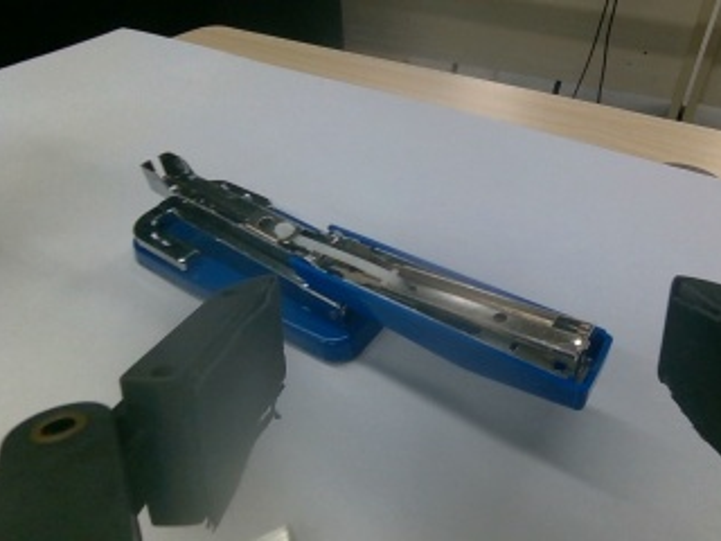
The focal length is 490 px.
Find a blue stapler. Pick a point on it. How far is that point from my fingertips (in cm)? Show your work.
Where the fingertips would meet: at (466, 298), depth ≈ 11.2 cm
Blue stapler: at (217, 237), depth ≈ 20.7 cm
Forward = object depth - fingertip depth = 20.7 - 11.2 = 9.5 cm
Right of the fingertips ≈ -9.7 cm
Down from the fingertips ≈ -2.0 cm
Total distance = √(forward² + right² + down²) = √(9.5² + (-9.7)² + (-2.0)²) = 13.7 cm
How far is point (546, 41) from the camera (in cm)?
131.2
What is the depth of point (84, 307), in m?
0.212
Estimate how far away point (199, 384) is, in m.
0.065
